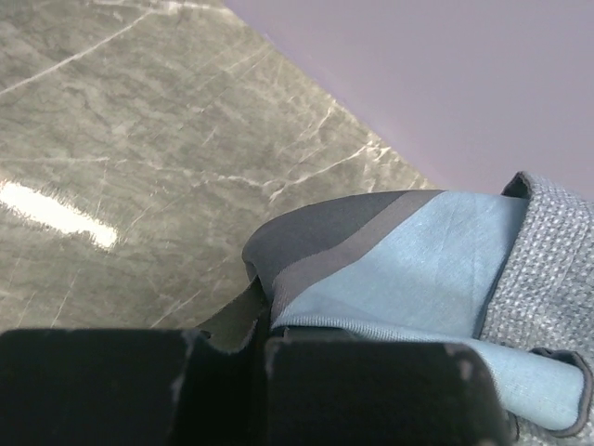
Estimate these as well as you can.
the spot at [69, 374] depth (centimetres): 3.2
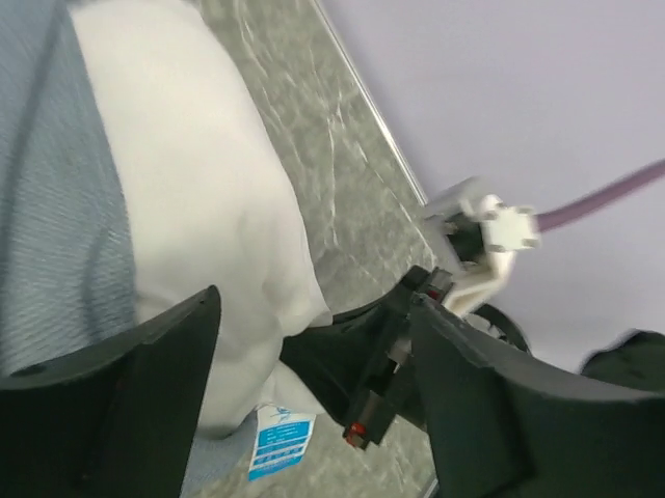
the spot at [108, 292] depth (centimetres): 17.1
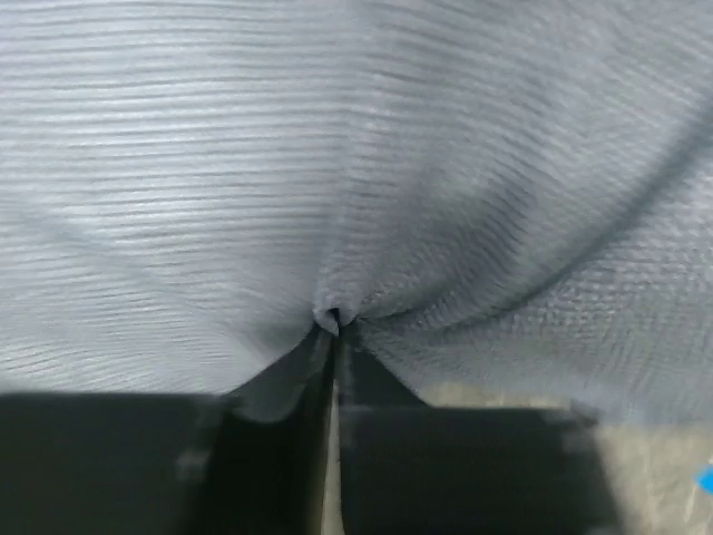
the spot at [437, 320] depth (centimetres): 15.4
